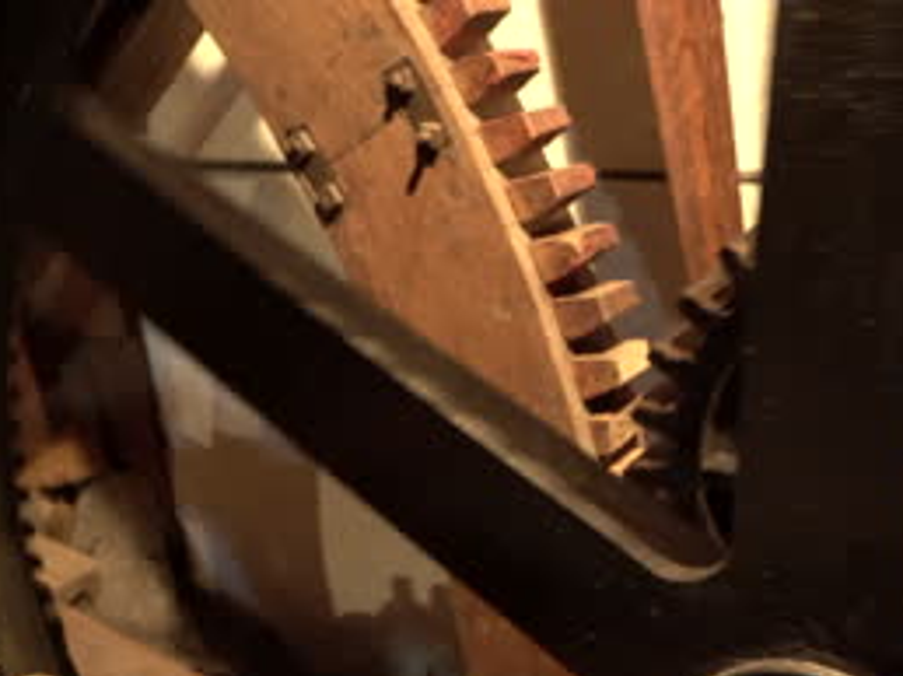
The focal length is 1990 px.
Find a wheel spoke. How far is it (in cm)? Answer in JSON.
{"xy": [376, 401], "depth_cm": 177.4}
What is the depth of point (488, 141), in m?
2.272
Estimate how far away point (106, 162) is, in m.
1.813
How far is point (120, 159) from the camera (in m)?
1.806
